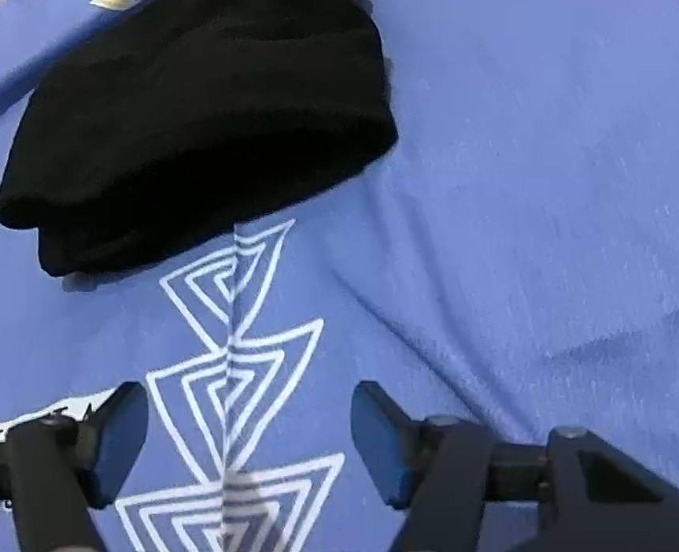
The camera depth at point (57,0) is 16.7 inches.
As far as I can tell, point (36,458) is 2.9 inches from the camera.
Looking through the camera, point (615,544) is about 2.4 inches away.
